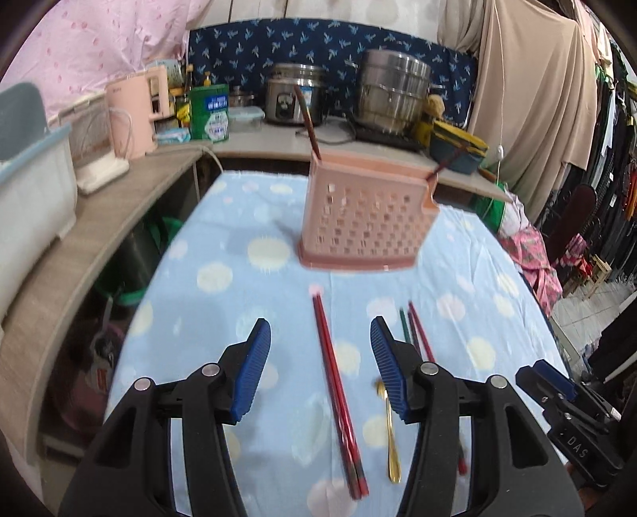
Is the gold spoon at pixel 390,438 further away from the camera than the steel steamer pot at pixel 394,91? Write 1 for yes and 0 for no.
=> 0
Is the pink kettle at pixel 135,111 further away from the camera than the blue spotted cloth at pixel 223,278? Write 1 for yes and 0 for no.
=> 1
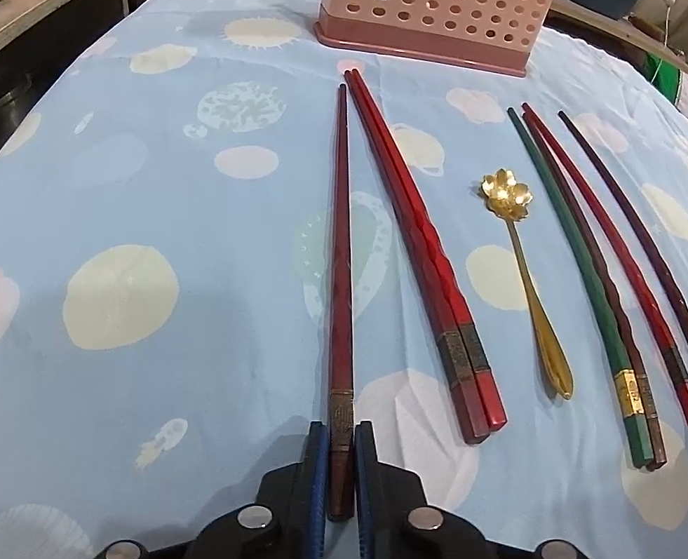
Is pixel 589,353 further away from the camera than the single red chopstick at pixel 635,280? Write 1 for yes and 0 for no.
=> 0
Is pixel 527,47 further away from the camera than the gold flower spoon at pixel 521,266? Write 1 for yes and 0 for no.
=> 1
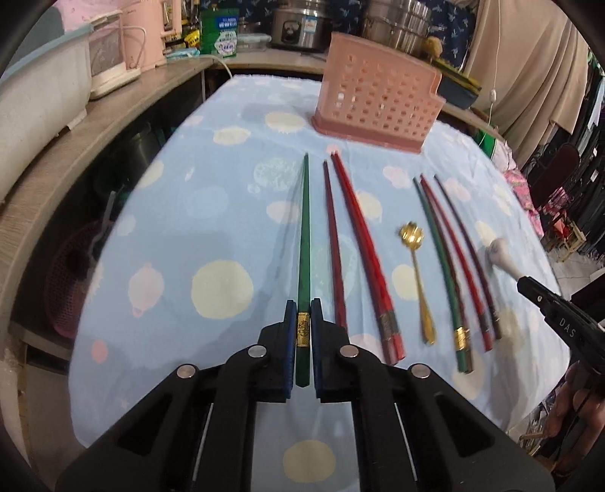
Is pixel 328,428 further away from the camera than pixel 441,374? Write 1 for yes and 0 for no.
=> 0
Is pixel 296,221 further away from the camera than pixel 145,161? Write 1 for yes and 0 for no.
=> 0
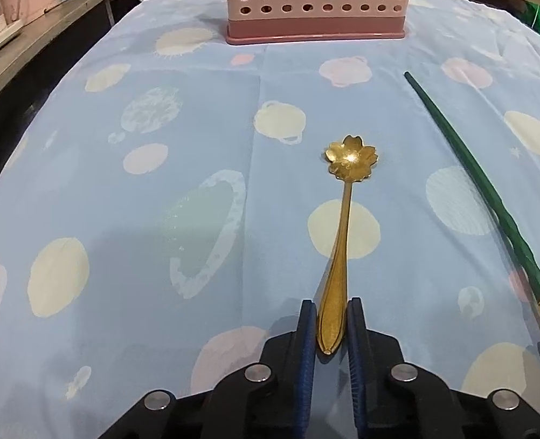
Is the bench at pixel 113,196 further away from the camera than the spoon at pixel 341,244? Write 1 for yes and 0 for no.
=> 1
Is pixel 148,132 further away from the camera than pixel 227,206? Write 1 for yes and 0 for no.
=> 1
